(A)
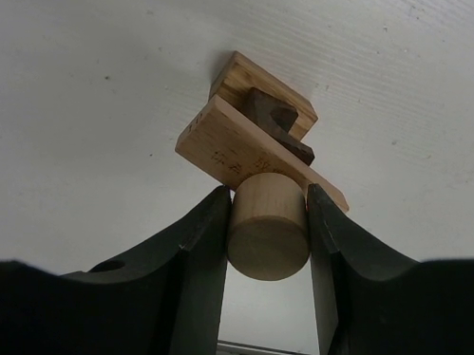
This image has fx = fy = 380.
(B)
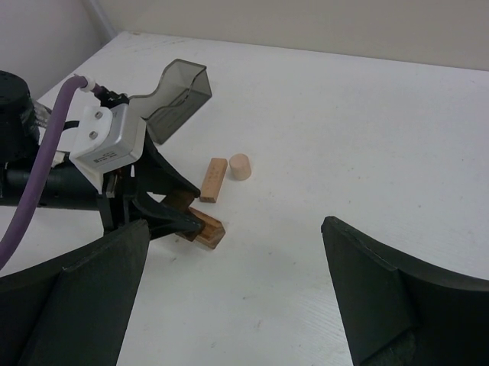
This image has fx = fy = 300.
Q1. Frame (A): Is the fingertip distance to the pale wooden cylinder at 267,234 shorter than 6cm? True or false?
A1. true

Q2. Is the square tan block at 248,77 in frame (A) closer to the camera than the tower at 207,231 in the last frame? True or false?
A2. true

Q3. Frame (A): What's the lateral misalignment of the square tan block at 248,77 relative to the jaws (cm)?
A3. left: 1.3cm

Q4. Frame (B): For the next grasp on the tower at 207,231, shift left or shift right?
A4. left

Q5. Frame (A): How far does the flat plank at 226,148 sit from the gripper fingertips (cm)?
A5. 2.5cm

